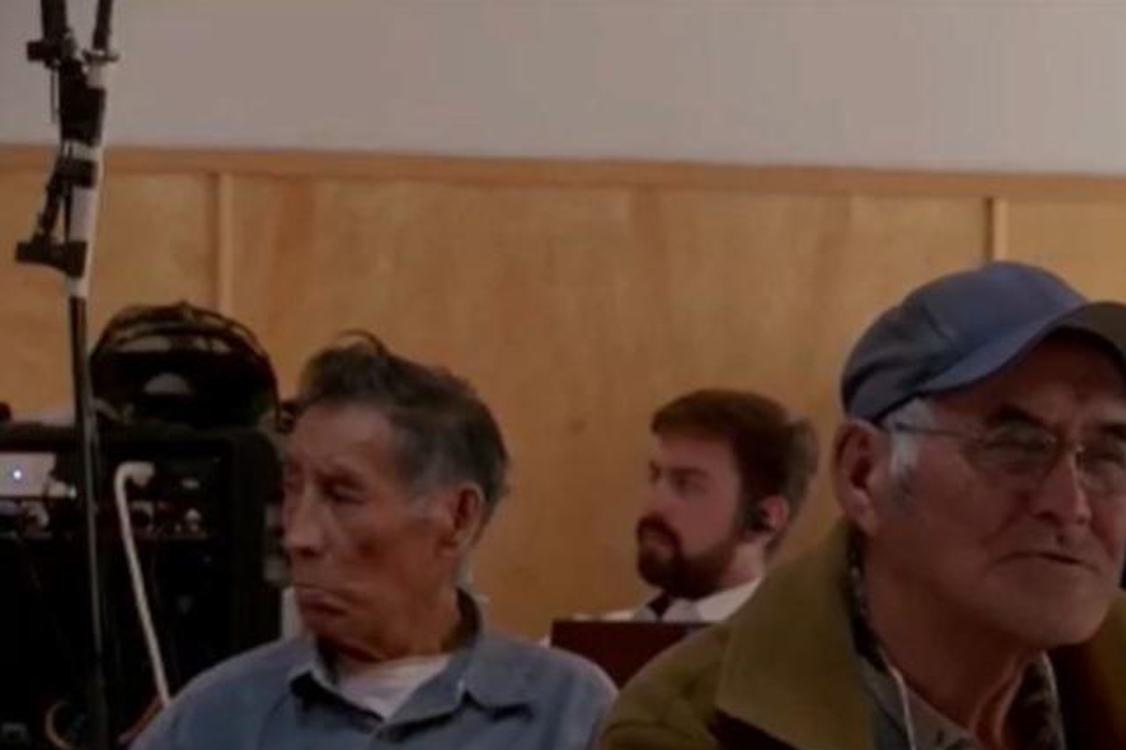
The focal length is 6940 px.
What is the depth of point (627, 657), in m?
7.463
